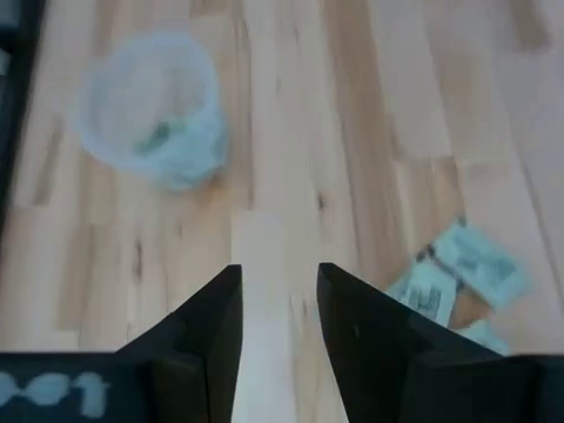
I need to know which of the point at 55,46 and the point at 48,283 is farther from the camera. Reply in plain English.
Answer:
The point at 55,46 is further away.
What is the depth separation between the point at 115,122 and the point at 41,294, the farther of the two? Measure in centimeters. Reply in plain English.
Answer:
4.2 centimeters.
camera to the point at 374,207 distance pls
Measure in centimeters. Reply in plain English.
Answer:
Around 29.5 centimeters.
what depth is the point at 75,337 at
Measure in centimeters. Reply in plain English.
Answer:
Roughly 29.4 centimeters from the viewpoint.
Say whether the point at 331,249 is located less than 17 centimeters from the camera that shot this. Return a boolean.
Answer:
false
